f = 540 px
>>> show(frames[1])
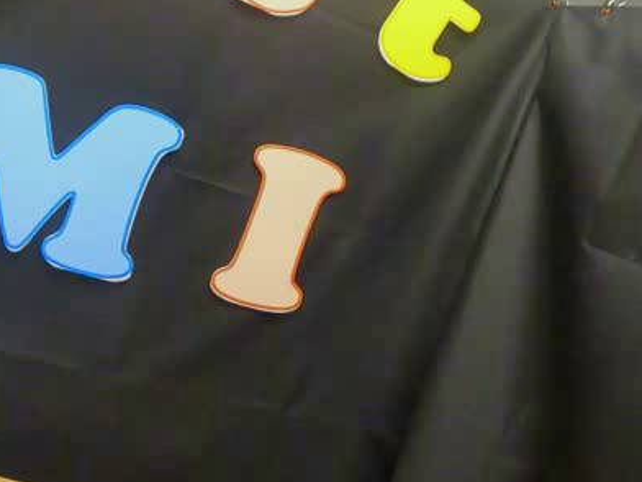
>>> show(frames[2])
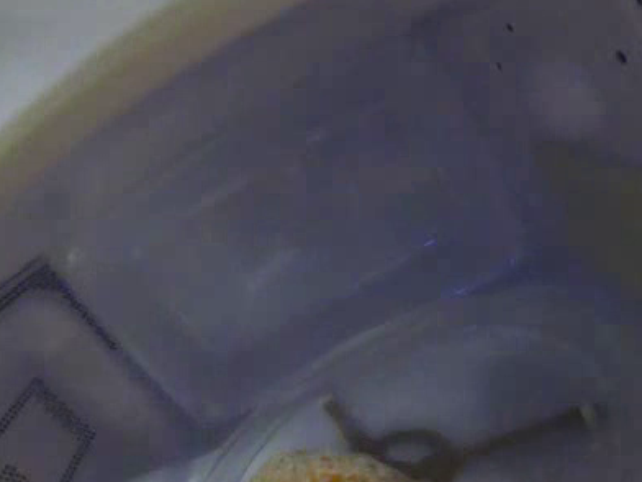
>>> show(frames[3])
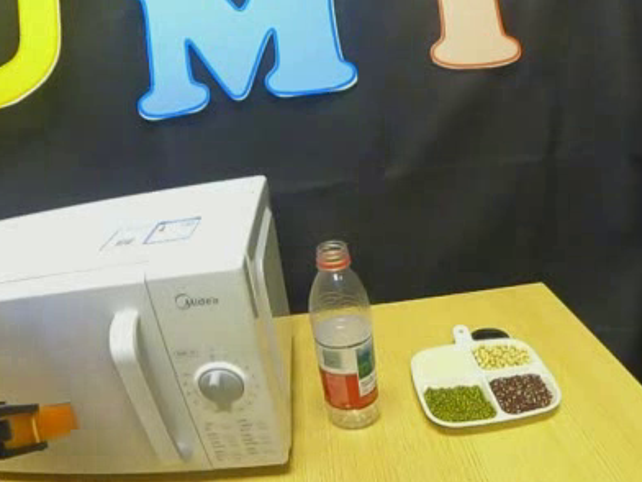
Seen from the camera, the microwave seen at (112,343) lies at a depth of 388 mm.
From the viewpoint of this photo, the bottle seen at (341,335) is 486 mm away.
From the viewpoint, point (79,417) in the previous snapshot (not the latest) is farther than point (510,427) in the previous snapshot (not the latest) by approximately 64 mm.
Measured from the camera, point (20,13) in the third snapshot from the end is 585 mm away.
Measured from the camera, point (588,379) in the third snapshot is 531 mm away.
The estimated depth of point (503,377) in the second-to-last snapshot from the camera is 236 mm.
